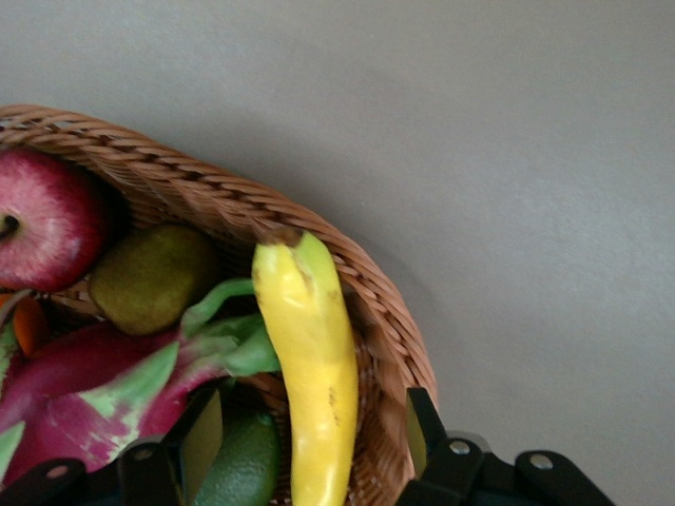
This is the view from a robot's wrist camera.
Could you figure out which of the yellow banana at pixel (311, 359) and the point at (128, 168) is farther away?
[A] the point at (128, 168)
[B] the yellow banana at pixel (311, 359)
A
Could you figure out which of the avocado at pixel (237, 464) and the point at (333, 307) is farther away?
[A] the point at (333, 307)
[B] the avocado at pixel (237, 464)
B
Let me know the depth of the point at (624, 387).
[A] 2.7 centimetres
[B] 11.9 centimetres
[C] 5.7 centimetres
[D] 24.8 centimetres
D
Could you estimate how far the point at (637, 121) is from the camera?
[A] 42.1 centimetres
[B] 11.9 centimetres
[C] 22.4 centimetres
C
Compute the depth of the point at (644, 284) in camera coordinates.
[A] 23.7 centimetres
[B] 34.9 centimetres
A
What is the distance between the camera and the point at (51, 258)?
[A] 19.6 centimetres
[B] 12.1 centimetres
A
